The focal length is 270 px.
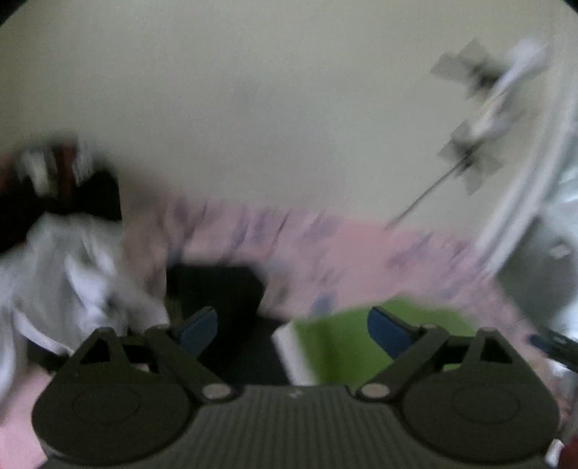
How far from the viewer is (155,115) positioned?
1.070 feet

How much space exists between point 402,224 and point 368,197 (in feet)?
0.38

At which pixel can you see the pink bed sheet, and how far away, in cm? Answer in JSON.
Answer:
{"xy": [361, 252], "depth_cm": 50.6}

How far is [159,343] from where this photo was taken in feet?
0.26

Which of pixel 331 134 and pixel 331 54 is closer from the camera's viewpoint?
pixel 331 54

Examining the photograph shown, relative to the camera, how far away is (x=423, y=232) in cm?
55.6

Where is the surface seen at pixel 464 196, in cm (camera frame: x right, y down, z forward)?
(38.6, -11.5, 51.7)

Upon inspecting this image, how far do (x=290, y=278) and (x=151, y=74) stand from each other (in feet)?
1.20

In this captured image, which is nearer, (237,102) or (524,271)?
(237,102)

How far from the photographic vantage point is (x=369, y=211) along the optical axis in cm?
49.9

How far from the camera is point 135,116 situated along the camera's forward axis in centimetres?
31.8

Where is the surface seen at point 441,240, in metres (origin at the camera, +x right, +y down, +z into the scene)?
(0.358, -0.015, 0.585)

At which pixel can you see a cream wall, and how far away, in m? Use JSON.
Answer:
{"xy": [271, 108], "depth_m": 0.358}

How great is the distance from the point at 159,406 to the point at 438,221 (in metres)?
0.62

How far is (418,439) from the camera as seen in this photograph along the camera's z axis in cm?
3.9

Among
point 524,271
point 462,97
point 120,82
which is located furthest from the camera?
point 524,271

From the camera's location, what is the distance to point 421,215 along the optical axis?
0.53 metres

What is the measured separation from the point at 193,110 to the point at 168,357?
0.37 m

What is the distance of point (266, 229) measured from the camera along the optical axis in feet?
1.55
